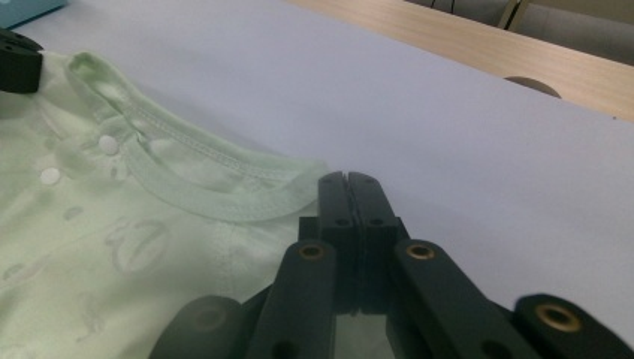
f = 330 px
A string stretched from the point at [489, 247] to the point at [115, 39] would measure thirty-one centimetres.
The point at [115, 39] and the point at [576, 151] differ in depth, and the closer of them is the point at [576, 151].
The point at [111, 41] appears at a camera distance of twenty-six centimetres.
